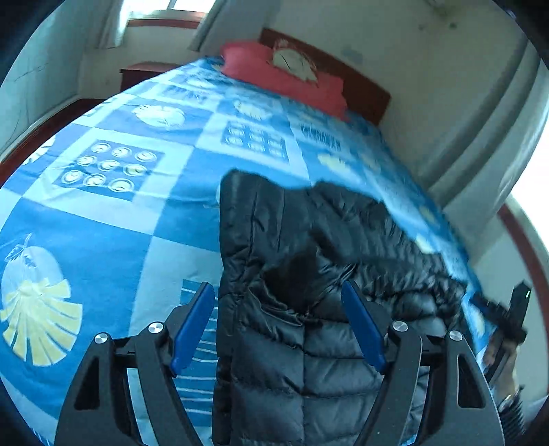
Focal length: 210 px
Question: Which of the blue patterned bedspread at (103, 213) and the dark nightstand at (144, 72) is the camera farther from?
Answer: The dark nightstand.

Question: Has the spot at pixel (399, 185) got more than 200 centimetres of space between it and the camera? Return a boolean.
Answer: False

Question: please estimate depth for the red pillow at (285, 75)
Measure in cm.
Answer: 93.9 centimetres.

Question: Give me the range from the camera to the spot at pixel (220, 177). Measure in cm.
Answer: 31.9 centimetres.

Question: How far away does the spot at pixel (252, 221) sit from the point where this was shot? Measure in cm.
Answer: 21.6 centimetres.

